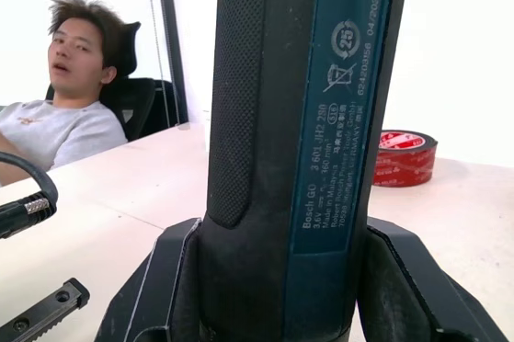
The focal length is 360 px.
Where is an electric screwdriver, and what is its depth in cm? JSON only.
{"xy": [304, 58], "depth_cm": 6.1}
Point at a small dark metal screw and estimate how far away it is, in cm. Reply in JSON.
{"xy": [63, 295], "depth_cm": 17.3}
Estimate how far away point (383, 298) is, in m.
0.07
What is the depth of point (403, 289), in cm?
6.4
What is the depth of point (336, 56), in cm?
6.2
